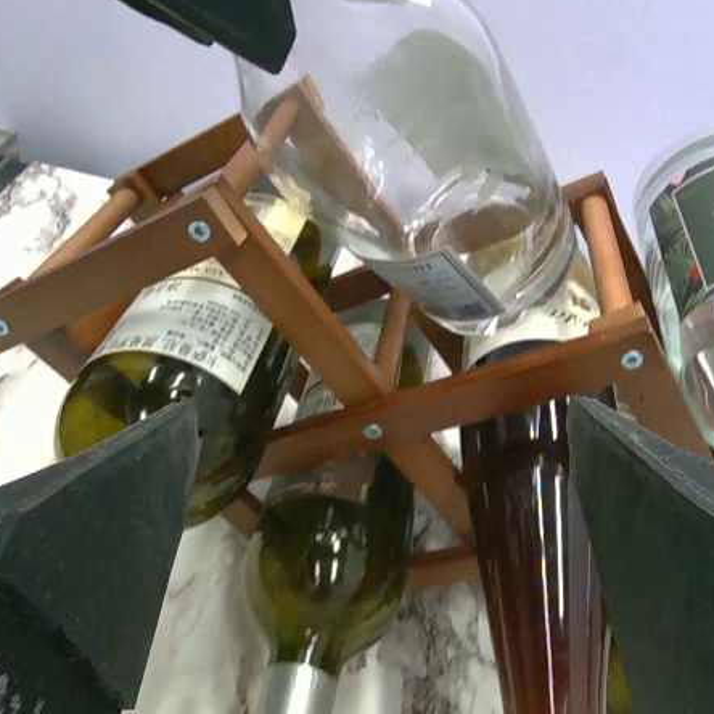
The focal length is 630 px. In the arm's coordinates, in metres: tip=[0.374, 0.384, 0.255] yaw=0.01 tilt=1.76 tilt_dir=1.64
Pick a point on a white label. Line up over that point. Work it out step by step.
White label: pixel (438, 280)
Spot straight below the gripper: (271, 678)
Error right in the image ≈ 0.027 m
Error up in the image ≈ 0.101 m
Image right, in the arm's axes = (cos(yaw), sin(yaw)) = (cos(0.01), sin(0.01)) = (1.000, 0.010)
Image up, in the arm's axes = (-sin(yaw), cos(yaw)) = (-0.010, 1.000)
Move = error right × image right + error up × image up = 0.027 × (1.000, 0.010) + 0.101 × (-0.010, 1.000) = (0.026, 0.101) m
New position = tip + move = (0.374, 0.384) + (0.026, 0.101) = (0.400, 0.485) m
Length of the move = √(0.026² + 0.101²) = 0.104 m
Lined up before moving (within 0.02 m)? 0.104 ≥ 0.02, so no
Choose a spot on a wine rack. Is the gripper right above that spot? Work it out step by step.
Wine rack: pixel (58, 312)
Spot straight below the gripper: (271, 678)
Error right in the image ≈ -0.110 m
Error up in the image ≈ 0.087 m
Image right, in the arm's axes = (cos(yaw), sin(yaw)) = (cos(0.01), sin(0.01)) = (1.000, 0.010)
Image up, in the arm's axes = (-sin(yaw), cos(yaw)) = (-0.010, 1.000)
Move = error right × image right + error up × image up = -0.110 × (1.000, 0.010) + 0.087 × (-0.010, 1.000) = (-0.111, 0.086) m
New position = tip + move = (0.374, 0.384) + (-0.111, 0.086) = (0.263, 0.470) m
Length of the move = √((-0.111)² + 0.086²) = 0.140 m
Lined up (within 0.02 m)? 0.140 ≥ 0.02, so no
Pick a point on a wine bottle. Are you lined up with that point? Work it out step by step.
Wine bottle: pixel (195, 340)
Spot straight below the gripper: (271, 678)
Error right in the image ≈ -0.055 m
Error up in the image ≈ 0.070 m
Image right, in the arm's axes = (cos(yaw), sin(yaw)) = (cos(0.01), sin(0.01)) = (1.000, 0.010)
Image up, in the arm's axes = (-sin(yaw), cos(yaw)) = (-0.010, 1.000)
Move = error right × image right + error up × image up = -0.055 × (1.000, 0.010) + 0.070 × (-0.010, 1.000) = (-0.056, 0.069) m
New position = tip + move = (0.374, 0.384) + (-0.056, 0.069) = (0.318, 0.453) m
Length of the move = √((-0.056)² + 0.069²) = 0.089 m
Lined up (within 0.02 m)? 0.089 ≥ 0.02, so no
